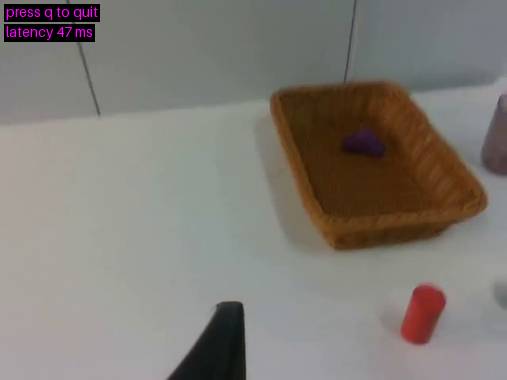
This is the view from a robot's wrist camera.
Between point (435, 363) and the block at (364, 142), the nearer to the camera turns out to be point (435, 363).
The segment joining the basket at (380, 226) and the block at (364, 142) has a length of 204 mm.
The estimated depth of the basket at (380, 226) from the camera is 518 mm.
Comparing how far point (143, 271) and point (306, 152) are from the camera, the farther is point (306, 152).
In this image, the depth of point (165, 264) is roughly 547 mm.
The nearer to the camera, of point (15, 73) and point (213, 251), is point (213, 251).
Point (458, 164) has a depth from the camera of 596 mm.
